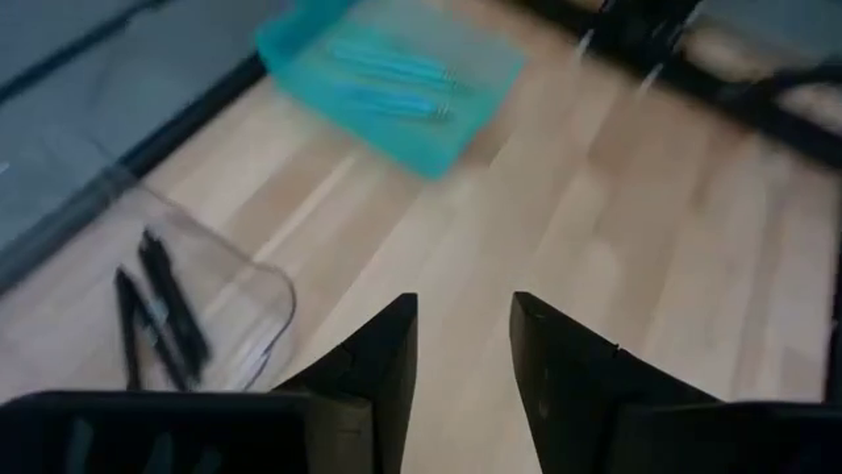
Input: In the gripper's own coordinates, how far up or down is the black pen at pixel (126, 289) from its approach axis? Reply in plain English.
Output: The up/down offset of the black pen at pixel (126, 289) from the tool axis, in the gripper's own frame, is 0.115 meters down.
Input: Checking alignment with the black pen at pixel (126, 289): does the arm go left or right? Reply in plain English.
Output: Measured against the claw, the black pen at pixel (126, 289) lies left.
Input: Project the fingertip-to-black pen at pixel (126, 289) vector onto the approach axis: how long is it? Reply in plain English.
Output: In the pointing direction, the distance still to close between the jaws and the black pen at pixel (126, 289) is 0.246 meters.
